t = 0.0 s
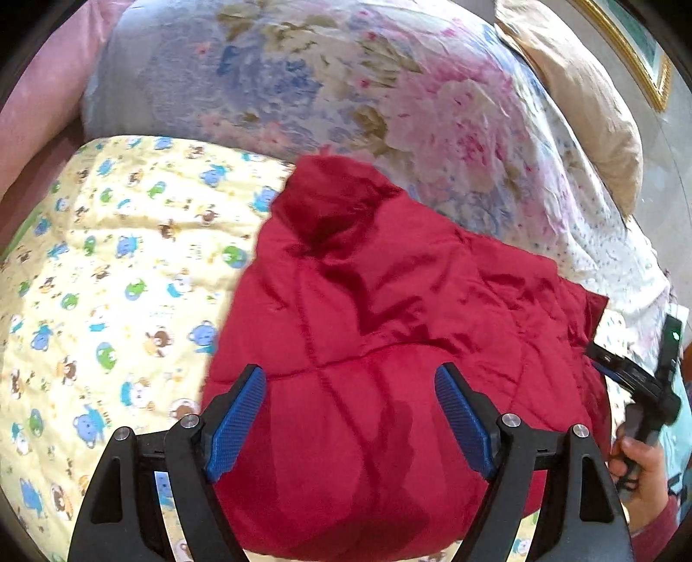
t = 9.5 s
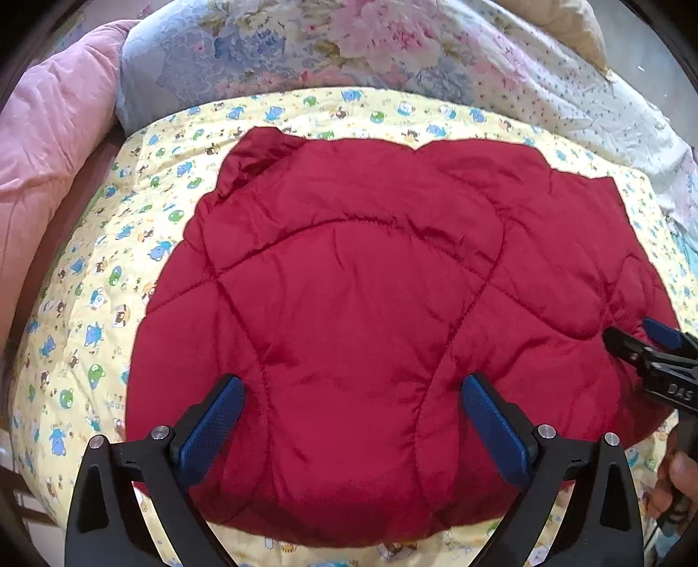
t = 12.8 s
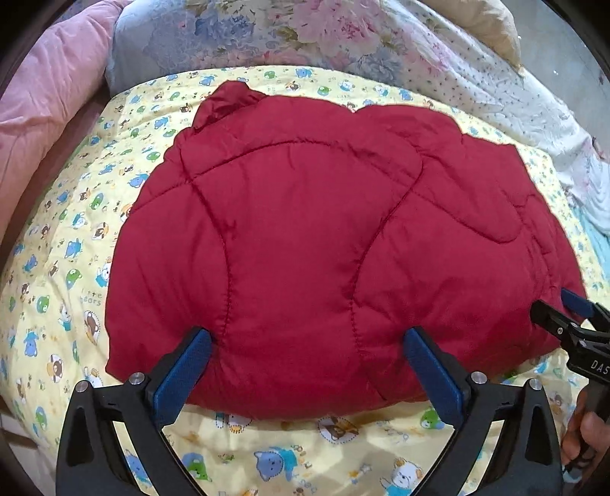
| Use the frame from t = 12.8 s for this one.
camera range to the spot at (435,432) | 138 millimeters |
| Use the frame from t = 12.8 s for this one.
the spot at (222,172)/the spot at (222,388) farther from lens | The spot at (222,172) |
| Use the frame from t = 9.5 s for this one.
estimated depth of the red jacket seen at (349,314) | 123 millimeters |
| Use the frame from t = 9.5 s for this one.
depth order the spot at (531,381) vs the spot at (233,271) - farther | The spot at (233,271) |
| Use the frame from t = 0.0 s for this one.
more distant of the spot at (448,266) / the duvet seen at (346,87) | The duvet seen at (346,87) |
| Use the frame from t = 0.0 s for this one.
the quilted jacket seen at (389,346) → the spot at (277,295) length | 84 millimeters |
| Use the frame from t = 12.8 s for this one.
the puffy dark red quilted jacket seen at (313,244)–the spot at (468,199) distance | 128 millimeters |
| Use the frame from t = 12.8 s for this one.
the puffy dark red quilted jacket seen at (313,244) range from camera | 122 millimeters |
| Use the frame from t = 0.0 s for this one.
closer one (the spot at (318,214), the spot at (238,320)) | The spot at (238,320) |
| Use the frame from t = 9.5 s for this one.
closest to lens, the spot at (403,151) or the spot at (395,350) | The spot at (395,350) |
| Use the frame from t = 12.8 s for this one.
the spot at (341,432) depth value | 144 millimeters |
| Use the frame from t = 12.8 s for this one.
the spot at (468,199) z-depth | 148 millimeters |
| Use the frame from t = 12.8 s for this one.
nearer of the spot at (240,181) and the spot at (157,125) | The spot at (240,181) |
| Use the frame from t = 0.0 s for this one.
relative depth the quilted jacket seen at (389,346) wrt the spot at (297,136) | -139 millimeters |
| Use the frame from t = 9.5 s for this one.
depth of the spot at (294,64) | 387 millimeters |
